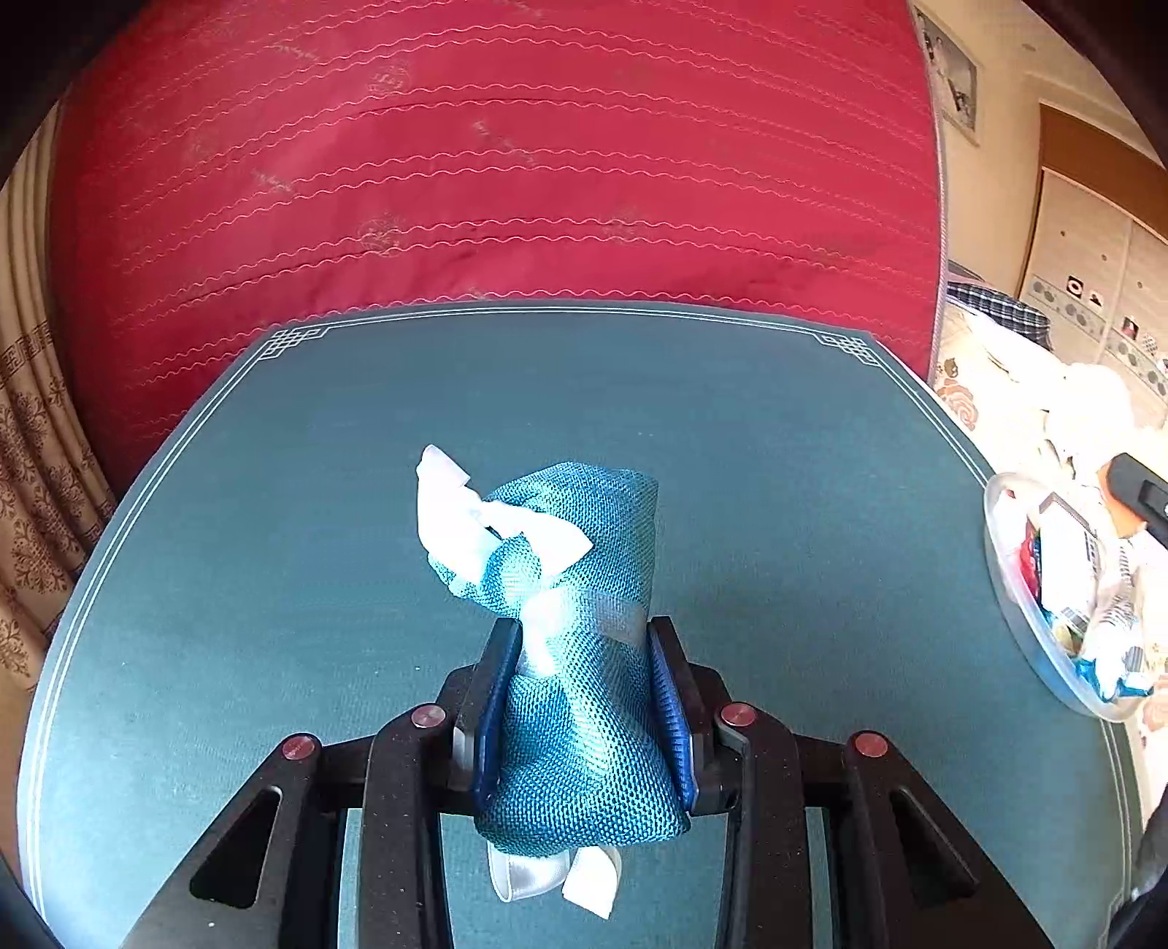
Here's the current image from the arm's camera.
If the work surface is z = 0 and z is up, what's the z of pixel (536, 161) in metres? 0.154 metres
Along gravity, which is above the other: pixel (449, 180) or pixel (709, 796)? Pixel (449, 180)
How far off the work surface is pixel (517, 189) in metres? 0.117 metres
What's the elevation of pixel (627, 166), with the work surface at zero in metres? 0.152 metres
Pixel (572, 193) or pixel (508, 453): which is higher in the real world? Pixel (572, 193)
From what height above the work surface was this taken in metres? 0.173 metres
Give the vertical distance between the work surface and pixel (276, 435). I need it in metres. 0.000 metres
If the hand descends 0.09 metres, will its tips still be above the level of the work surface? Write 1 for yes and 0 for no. 0
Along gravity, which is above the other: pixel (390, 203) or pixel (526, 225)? Pixel (390, 203)
